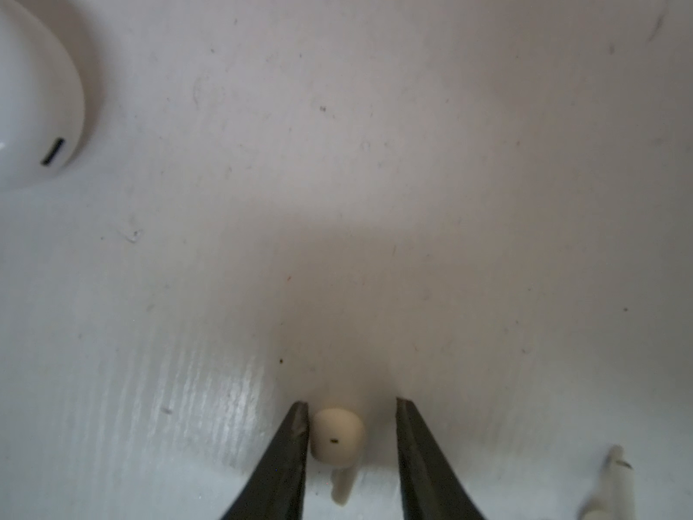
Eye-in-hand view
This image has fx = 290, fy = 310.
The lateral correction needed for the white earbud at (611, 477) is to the right.
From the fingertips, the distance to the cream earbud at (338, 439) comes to 6 mm.
